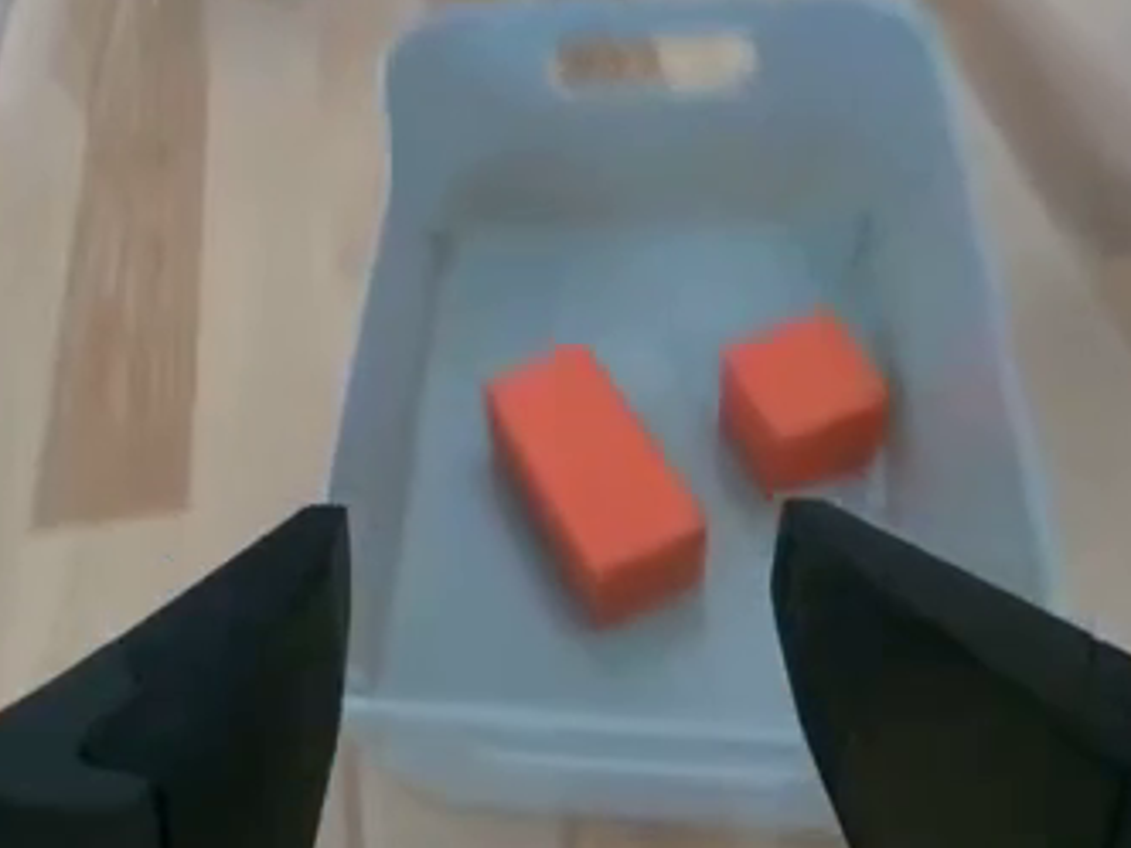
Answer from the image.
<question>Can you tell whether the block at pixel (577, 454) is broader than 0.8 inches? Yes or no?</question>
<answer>yes</answer>
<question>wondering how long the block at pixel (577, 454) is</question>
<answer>about 2.6 inches</answer>
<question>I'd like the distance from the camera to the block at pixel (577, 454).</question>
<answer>about 10.3 inches</answer>
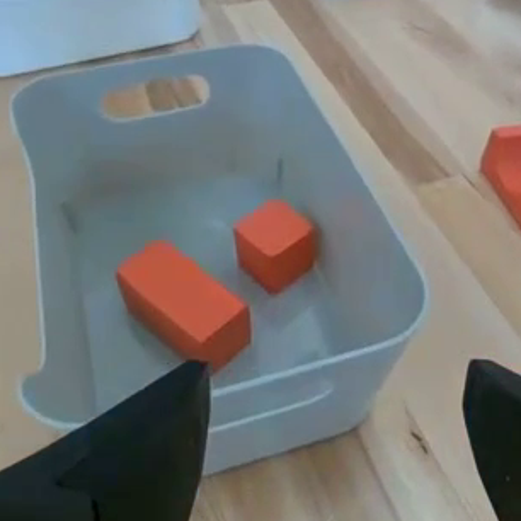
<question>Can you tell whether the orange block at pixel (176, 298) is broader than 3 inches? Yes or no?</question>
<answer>no</answer>
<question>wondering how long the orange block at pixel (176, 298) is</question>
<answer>about 2.6 inches</answer>
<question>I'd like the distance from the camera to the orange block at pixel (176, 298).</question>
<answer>about 9.7 inches</answer>
